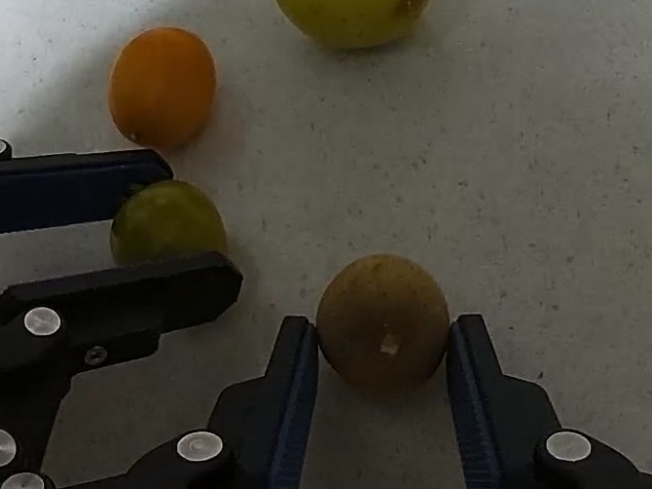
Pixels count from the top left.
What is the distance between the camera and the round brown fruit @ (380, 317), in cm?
11.0
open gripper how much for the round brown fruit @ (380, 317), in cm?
2.7
